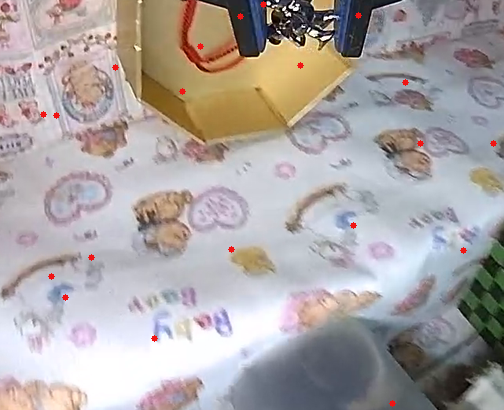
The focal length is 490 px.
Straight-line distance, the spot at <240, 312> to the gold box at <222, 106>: 12.2 centimeters.
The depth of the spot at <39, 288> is 18.7 centimeters.
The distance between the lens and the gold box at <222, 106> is 26.1 centimeters.
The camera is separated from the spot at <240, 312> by 18.6 centimeters.
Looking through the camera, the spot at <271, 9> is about 12.4 centimeters away.
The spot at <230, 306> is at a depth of 18.6 centimeters.
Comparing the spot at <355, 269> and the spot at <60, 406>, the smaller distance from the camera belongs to the spot at <60, 406>.
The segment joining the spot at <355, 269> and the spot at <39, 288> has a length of 13.6 centimeters.
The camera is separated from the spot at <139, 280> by 19.5 centimeters.
